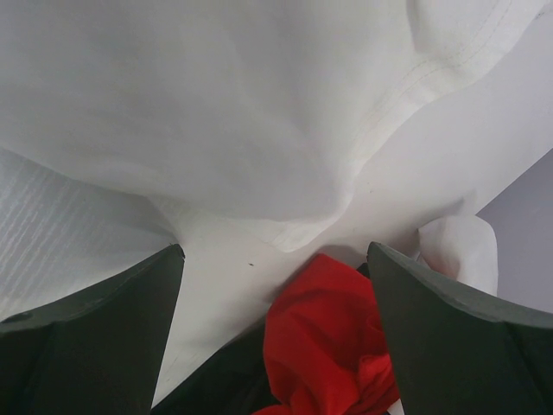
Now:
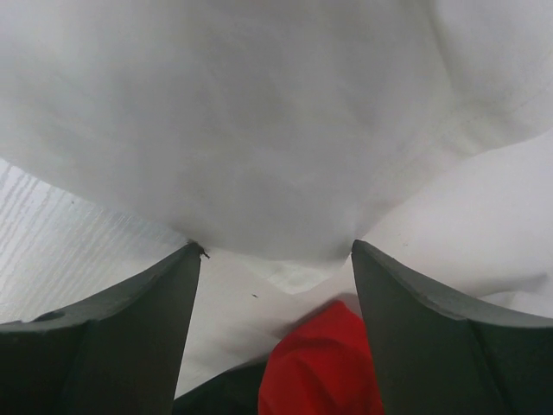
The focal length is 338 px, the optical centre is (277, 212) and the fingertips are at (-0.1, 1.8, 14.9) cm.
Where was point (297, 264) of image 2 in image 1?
[298, 222]
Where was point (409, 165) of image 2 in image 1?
[382, 119]
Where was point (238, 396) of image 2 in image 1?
[237, 368]
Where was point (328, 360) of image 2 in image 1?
[322, 307]
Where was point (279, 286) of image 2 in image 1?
[281, 246]
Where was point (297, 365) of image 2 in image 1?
[296, 318]
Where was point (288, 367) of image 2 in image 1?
[288, 323]
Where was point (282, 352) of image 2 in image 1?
[277, 312]
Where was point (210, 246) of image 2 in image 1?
[217, 221]
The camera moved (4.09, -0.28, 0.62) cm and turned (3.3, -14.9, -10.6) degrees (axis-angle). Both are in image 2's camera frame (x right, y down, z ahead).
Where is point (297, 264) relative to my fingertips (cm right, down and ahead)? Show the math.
Match in image 1: (298, 222)
Lens distortion: small
Corrected for the turn = (298, 222) rotated by (-3.3, 14.9, 10.6) degrees = (385, 255)
Shift in x = 385 - 297 = 88 px
Pixels from centre = 385 - 277 = 108 px
Depth = (focal length · move right - pixels from centre · move ahead) / shift = (338 · 4.09 - 108 · 0.62) / 88 = (1382.42 - 66.96) / 88 = 1315.46 / 88 = 14.9 cm
Right of the camera = (x - centre x) · depth / focal length = (297 - 277) · 14.9 / 338 = 0.9 cm
Down from the camera = (y - centre y) · depth / focal length = (264 - 212) · 14.9 / 338 = 2.3 cm
From the fingertips = (right, down, depth) - fingertips = (0.9, 2.3, 14.9) - (-0.1, 1.8, 14.9) = (1.0, 0.5, 0.0) cm
Between the fingers? yes
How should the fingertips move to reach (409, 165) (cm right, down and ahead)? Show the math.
Match in image 1: (382, 119)
Lens distortion: small
Corrected for the turn = (382, 119) rotated by (-3.3, 14.9, 10.6) degrees = (503, 161)
Shift in x = 503 - 409 = 94 px
Pixels from centre = 503 - 277 = 226 px
Depth = (focal length · move right - pixels from centre · move ahead) / shift = (338 · 4.09 - 226 · 0.62) / 94 = (1382.42 - 140.12) / 94 = 1242.3 / 94 = 13.2 cm
Right of the camera = (x - centre x) · depth / focal length = (409 - 277) · 13.2 / 338 = 5.2 cm
Down from the camera = (y - centre y) · depth / focal length = (165 - 212) · 13.2 / 338 = -1.8 cm
From the fingertips = (right, down, depth) - fingertips = (5.2, -1.8, 13.2) - (-0.1, 1.8, 14.9) = (5.3, -3.6, -1.7) cm
Between the fingers? no
